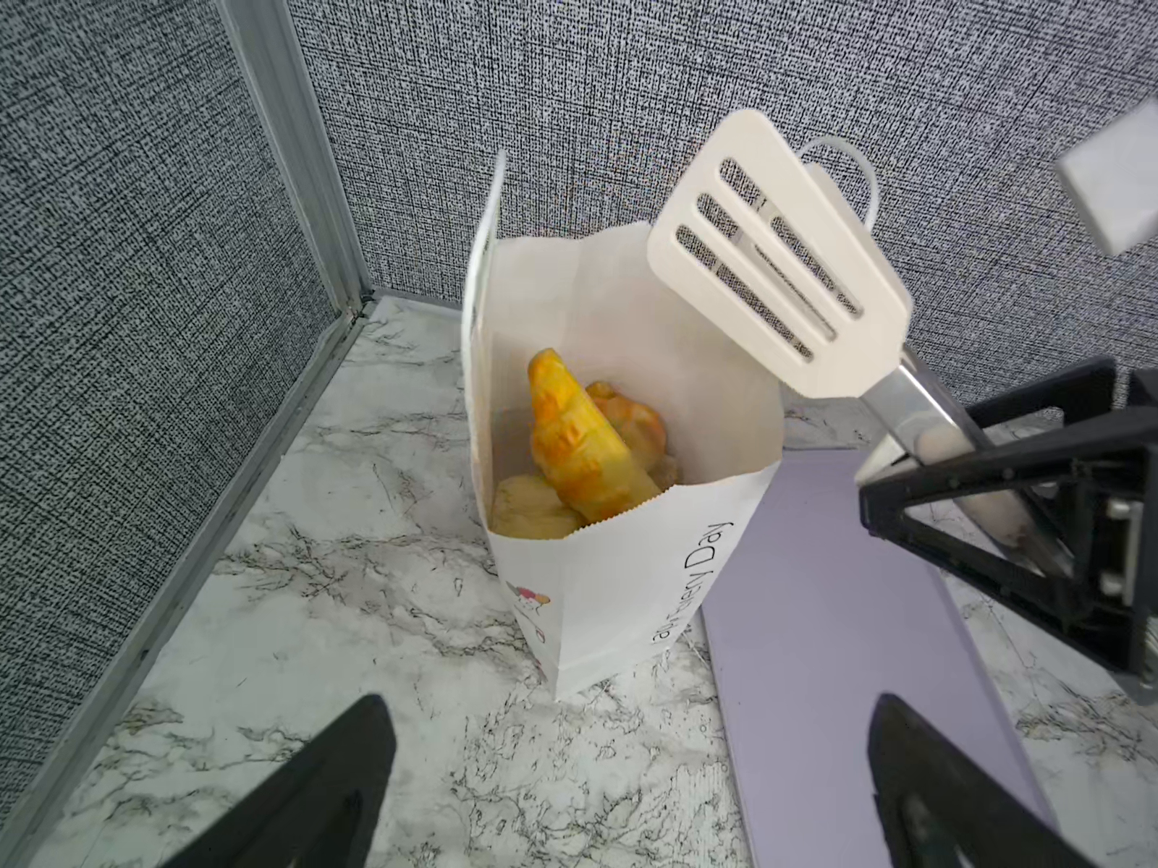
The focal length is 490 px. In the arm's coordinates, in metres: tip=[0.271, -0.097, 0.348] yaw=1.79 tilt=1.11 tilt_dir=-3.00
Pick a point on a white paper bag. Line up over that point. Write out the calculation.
White paper bag: pixel (632, 579)
Where the gripper would land: (548, 803)
Error right in the picture ≈ 0.029 m
Error up in the picture ≈ 0.086 m
Picture right, in the arm's axes = (cos(yaw), sin(yaw)) = (cos(1.79), sin(1.79)) = (-0.217, 0.976)
Picture up, in the arm's axes = (-sin(yaw), cos(yaw)) = (-0.976, -0.217)
Move = error right × picture right + error up × picture up = 0.029 × (-0.217, 0.976) + 0.086 × (-0.976, -0.217) = (-0.090, 0.010) m
Goal = tip + move = (0.271, -0.097) + (-0.090, 0.010) = (0.181, -0.087) m
Length of the move = √((-0.090)² + 0.010²) = 0.091 m
Lined up before the move (within 0.02 m)? 0.091 ≥ 0.02, so no
